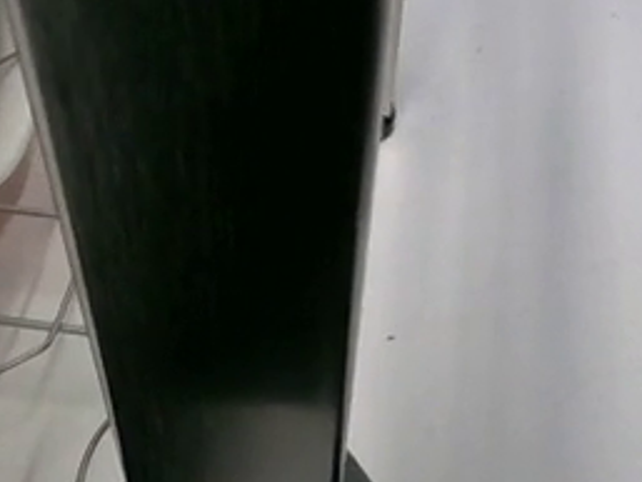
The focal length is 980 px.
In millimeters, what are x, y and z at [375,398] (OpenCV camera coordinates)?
(18, 51, 311)

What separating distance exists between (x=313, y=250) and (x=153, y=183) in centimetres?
1.2

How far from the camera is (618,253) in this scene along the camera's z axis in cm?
35.5

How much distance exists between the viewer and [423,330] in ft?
1.079

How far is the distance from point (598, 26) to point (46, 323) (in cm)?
27.4

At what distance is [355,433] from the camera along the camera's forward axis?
302 millimetres

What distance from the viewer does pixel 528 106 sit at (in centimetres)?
40.8

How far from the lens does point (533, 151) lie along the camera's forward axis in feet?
1.279

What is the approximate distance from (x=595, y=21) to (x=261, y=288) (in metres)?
0.411

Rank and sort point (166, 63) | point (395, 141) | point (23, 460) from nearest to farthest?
1. point (166, 63)
2. point (23, 460)
3. point (395, 141)

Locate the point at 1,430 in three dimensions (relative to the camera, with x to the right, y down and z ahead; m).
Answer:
(-0.100, 0.059, 0.298)

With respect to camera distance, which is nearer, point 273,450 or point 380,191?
point 273,450

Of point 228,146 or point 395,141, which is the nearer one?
point 228,146

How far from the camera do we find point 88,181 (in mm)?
63

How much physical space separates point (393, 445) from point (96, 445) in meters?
0.092

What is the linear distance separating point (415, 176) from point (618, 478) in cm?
14.0

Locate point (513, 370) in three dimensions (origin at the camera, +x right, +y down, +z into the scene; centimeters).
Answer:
(6.3, 4.3, 32.0)

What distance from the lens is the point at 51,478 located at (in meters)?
0.287

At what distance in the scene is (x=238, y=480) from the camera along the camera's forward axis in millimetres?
86

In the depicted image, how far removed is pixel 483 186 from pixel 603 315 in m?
0.070

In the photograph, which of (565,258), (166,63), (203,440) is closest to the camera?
(166,63)

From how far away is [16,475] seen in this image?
28.7cm

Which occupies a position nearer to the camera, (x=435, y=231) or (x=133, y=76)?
(x=133, y=76)
